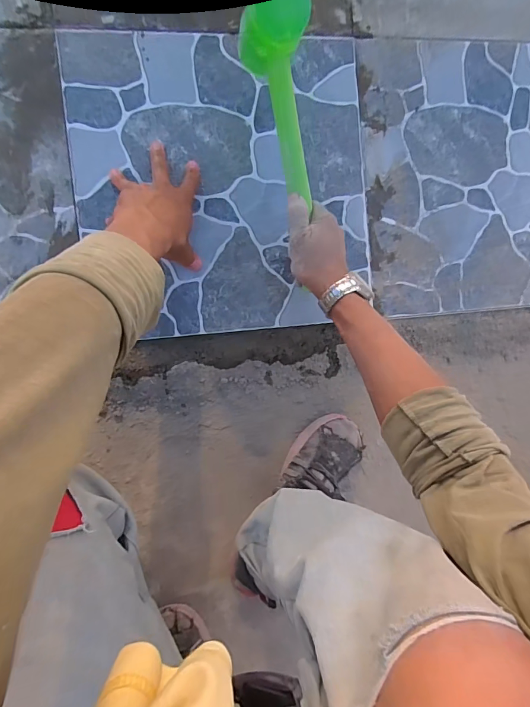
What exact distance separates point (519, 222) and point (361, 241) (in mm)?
263

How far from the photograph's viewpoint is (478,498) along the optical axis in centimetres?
28.8

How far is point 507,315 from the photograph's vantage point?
0.624 m

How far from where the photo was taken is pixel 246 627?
0.608 meters

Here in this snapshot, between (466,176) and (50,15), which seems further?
(466,176)

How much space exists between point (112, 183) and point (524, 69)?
25.08 inches

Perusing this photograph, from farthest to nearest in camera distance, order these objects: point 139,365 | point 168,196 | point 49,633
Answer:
point 139,365 > point 168,196 > point 49,633

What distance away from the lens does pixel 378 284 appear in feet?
1.914

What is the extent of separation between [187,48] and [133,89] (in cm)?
9.1

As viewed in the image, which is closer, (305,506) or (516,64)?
(305,506)

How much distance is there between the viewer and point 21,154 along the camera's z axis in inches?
19.73

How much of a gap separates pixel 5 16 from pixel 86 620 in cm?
70.2

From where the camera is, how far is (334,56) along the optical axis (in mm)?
551

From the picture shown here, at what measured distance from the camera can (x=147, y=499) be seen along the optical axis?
58.5cm

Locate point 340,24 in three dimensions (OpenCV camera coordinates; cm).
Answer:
(10.7, -46.5, 55.1)

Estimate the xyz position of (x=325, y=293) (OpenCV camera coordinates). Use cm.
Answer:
(7.0, -6.8, 44.8)

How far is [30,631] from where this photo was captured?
339 mm

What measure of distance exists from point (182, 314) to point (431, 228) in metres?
0.394

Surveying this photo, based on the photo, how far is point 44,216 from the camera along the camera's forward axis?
0.511m

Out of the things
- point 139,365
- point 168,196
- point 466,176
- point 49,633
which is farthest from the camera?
point 466,176

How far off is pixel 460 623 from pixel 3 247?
0.602m

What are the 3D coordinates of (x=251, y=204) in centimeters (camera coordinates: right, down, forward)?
(-1.9, -20.9, 54.7)

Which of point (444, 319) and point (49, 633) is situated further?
point (444, 319)
